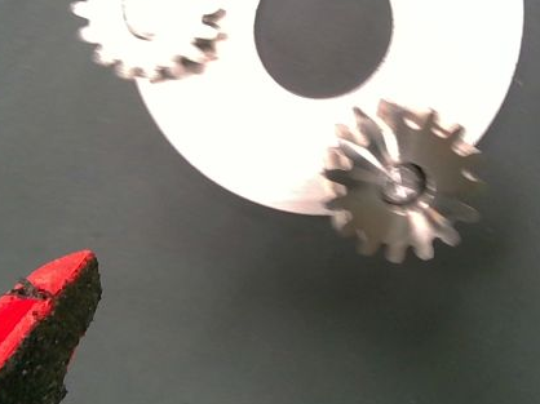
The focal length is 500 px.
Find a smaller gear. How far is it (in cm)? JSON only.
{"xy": [401, 171], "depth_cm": 15.7}
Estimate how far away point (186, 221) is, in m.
0.19
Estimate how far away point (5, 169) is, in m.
0.19
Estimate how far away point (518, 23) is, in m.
0.17
